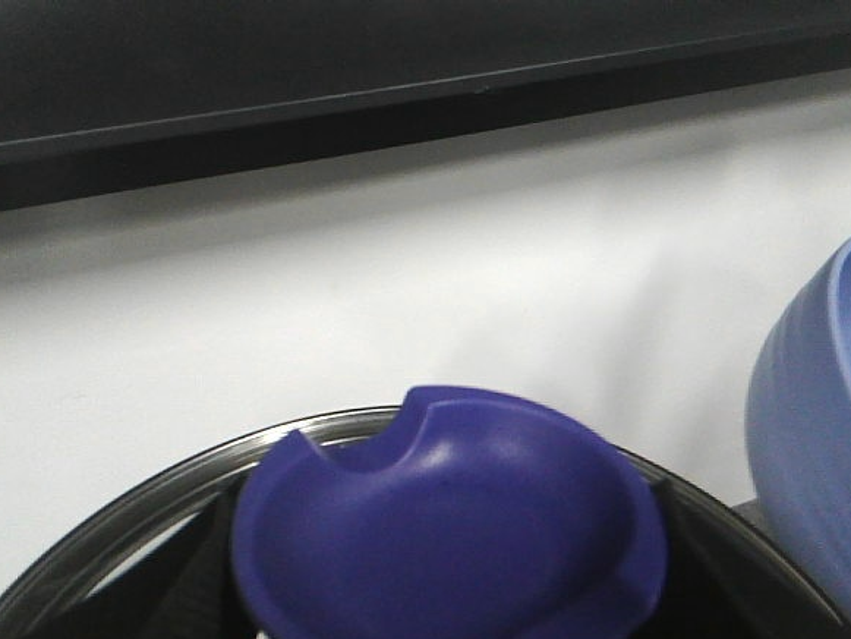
Prompt: By how much should the gripper move forward to bring its tips level with the lighter blue ribbed bowl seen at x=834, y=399? Roughly is fine. Answer in a sentence.
Response: In the gripper's forward direction, the gap from the tips to the lighter blue ribbed bowl measures 6 cm.

Prompt: Is the lighter blue ribbed bowl left or right of the gripper, and by how much? Roughly is fine. Answer in a sentence.
Response: The left/right displacement of the lighter blue ribbed bowl relative to the tool tip is 9 cm right.

